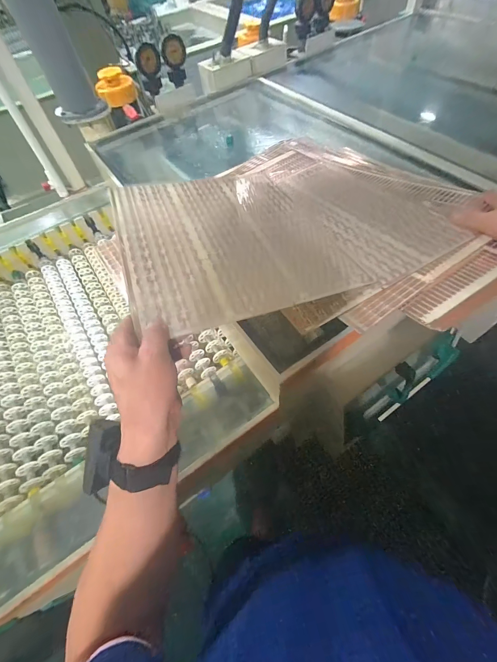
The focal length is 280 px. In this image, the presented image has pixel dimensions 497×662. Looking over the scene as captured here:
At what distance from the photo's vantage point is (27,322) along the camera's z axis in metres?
0.752

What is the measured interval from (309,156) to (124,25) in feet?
6.444

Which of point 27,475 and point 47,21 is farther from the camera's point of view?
point 47,21

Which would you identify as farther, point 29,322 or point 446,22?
point 446,22

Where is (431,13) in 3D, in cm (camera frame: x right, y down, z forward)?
(75.6, -131.6, 116.5)

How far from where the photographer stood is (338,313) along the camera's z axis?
0.384 meters

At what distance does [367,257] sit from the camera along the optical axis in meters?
0.441

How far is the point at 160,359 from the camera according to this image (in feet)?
0.947

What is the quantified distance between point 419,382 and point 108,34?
2.048 meters

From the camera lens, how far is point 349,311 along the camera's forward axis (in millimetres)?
386

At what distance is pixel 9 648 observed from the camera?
440mm

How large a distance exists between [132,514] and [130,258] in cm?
31.8

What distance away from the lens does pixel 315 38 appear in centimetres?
102.6

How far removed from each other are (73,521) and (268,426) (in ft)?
1.370

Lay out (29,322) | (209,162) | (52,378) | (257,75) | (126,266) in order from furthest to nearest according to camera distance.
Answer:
(257,75), (209,162), (29,322), (52,378), (126,266)

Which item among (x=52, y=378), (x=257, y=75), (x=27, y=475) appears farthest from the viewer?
(x=257, y=75)

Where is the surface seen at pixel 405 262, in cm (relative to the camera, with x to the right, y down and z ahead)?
(23.4, -10.2, 42.0)

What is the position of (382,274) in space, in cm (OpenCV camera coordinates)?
(19.6, -8.3, 41.1)

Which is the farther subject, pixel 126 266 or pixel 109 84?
pixel 109 84

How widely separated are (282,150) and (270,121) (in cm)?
28.9

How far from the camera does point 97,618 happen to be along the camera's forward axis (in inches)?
10.66

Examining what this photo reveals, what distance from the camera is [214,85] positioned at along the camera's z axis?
0.950 m

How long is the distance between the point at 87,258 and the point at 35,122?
37.0 centimetres
